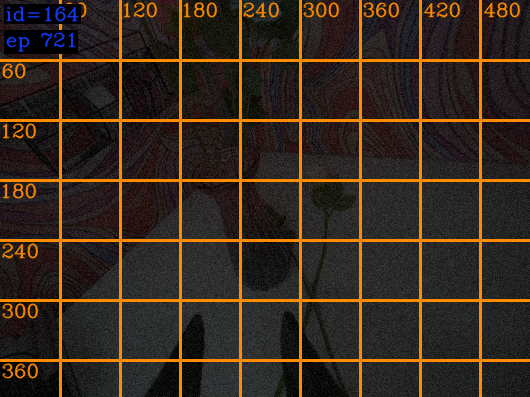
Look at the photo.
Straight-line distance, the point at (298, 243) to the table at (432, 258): 201 millimeters.
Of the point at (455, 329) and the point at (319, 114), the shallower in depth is the point at (455, 329).
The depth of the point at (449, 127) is 521 millimeters.
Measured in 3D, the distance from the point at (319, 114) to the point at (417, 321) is 507 millimeters.
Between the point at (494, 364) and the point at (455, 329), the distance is 37 millimeters.
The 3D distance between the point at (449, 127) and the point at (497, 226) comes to 227 millimeters.
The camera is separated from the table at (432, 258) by 368 millimeters.
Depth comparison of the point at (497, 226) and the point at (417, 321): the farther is the point at (497, 226).
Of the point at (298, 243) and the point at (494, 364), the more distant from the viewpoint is the point at (298, 243).
